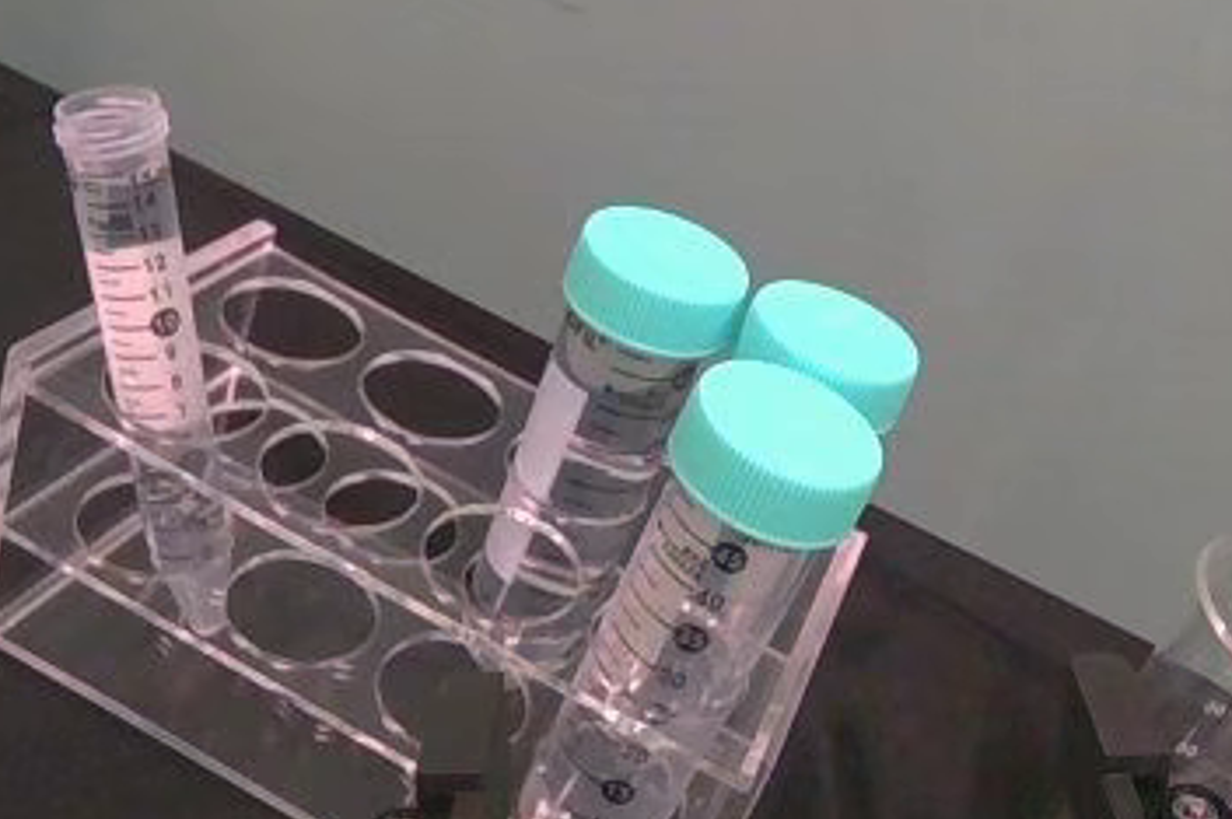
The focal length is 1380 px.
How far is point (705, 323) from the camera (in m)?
0.251
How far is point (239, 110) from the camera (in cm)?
87.7
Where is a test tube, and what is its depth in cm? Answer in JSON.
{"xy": [113, 134], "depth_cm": 23.2}
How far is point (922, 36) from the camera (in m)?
0.731
